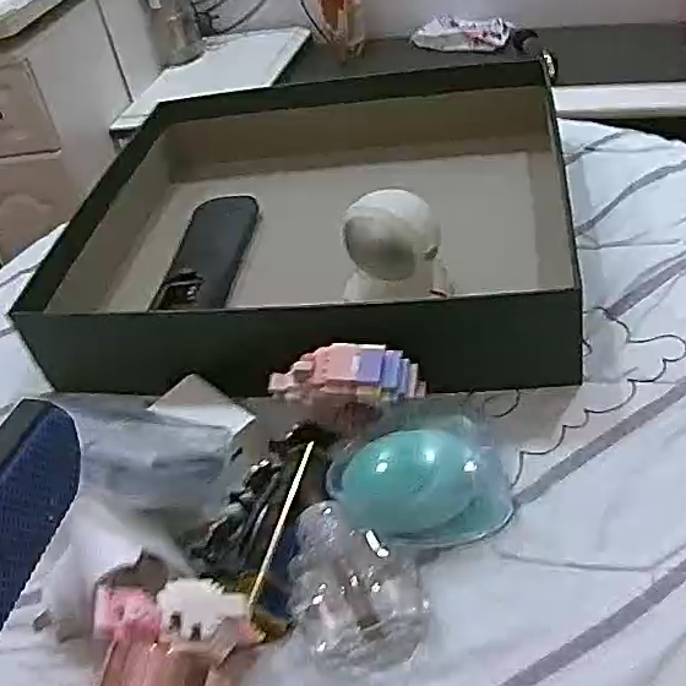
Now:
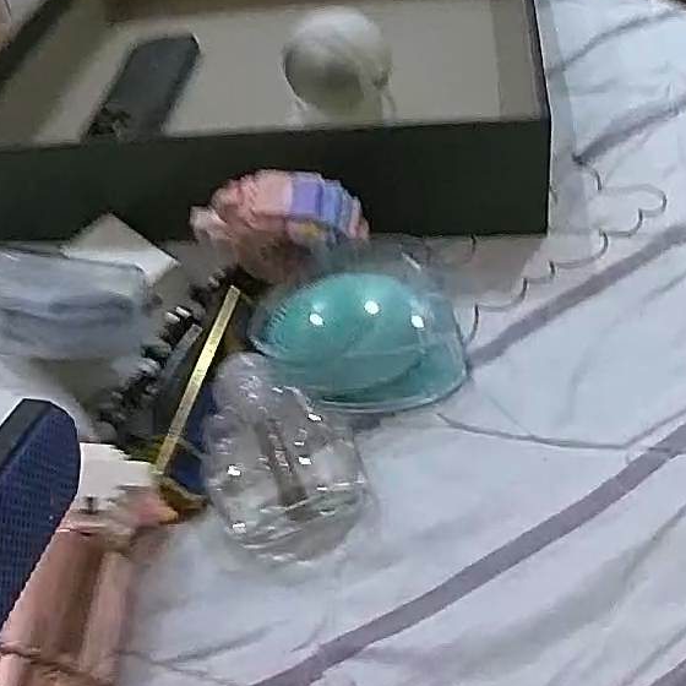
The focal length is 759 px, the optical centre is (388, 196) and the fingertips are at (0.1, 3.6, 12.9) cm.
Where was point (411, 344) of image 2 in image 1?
[465, 488]
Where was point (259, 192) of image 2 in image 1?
[330, 362]
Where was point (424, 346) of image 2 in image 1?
[477, 488]
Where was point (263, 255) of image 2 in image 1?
[336, 414]
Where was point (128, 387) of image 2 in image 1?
[216, 527]
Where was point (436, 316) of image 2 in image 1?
[487, 463]
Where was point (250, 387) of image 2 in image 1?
[327, 530]
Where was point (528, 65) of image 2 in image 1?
[562, 236]
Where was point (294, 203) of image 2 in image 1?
[361, 370]
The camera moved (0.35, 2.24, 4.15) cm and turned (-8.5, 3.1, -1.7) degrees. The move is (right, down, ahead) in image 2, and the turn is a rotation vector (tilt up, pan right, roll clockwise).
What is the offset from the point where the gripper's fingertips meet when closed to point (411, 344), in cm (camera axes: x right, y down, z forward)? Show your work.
Same point in image 1: (465, 488)
Lens distortion: too large to triangulate
Depth by eye ≈ 24.2 cm
Right of the camera = (x - centre x) * depth / focal length = (411 - 388) * 24.2 / 759 = 0.7 cm
Down from the camera = (y - centre y) * depth / focal length = (344 - 196) * 24.2 / 759 = 4.7 cm
Offset = (right, down, depth) - fingertips = (0.7, 4.7, 24.2) - (0.1, 3.6, 12.9) = (0.6, 1.1, 11.3) cm
Between the fingers? no
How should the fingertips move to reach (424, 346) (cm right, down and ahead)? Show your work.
Same point in image 1: (477, 488)
Lens distortion: too large to triangulate
Depth by eye ≈ 24.5 cm
Right of the camera = (x - centre x) * depth / focal length = (424 - 388) * 24.5 / 759 = 1.2 cm
Down from the camera = (y - centre y) * depth / focal length = (346 - 196) * 24.5 / 759 = 4.8 cm
Offset = (right, down, depth) - fingertips = (1.2, 4.8, 24.5) - (0.1, 3.6, 12.9) = (1.1, 1.2, 11.6) cm
Between the fingers? no
